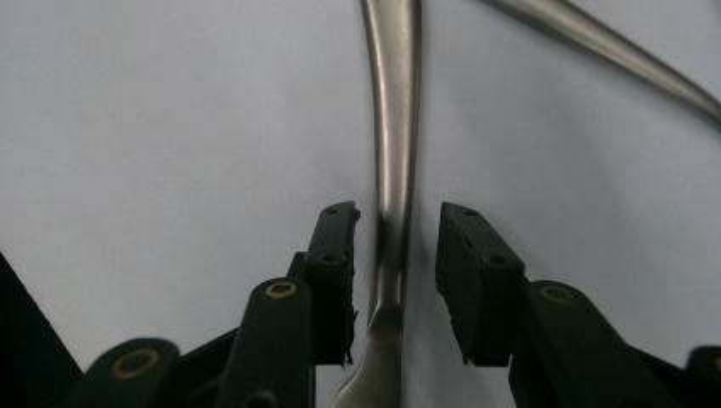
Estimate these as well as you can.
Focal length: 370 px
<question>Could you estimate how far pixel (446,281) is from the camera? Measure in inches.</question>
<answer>Around 3.5 in</answer>
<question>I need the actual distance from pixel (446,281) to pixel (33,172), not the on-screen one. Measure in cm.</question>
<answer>Around 13.5 cm</answer>
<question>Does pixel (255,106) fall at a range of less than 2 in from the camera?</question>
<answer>No</answer>
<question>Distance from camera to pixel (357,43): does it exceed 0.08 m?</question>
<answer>Yes</answer>
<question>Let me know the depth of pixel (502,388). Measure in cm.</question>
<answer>Around 10.1 cm</answer>
